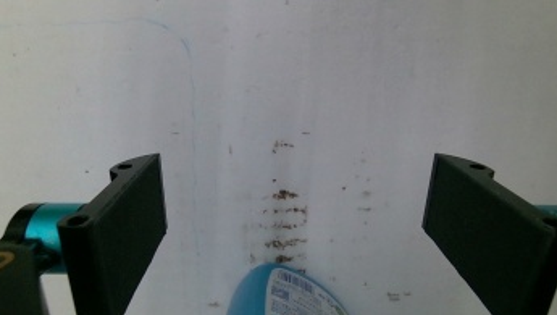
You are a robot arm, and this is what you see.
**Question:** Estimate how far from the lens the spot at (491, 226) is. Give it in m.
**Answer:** ~0.082 metres

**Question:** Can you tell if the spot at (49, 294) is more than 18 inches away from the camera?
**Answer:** no

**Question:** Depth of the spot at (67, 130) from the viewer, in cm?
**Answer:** ~23.9 centimetres

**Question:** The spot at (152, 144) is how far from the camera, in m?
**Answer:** ~0.238 metres

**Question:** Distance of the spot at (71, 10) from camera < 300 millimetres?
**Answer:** yes

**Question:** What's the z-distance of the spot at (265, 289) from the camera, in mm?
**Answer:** ~204 millimetres

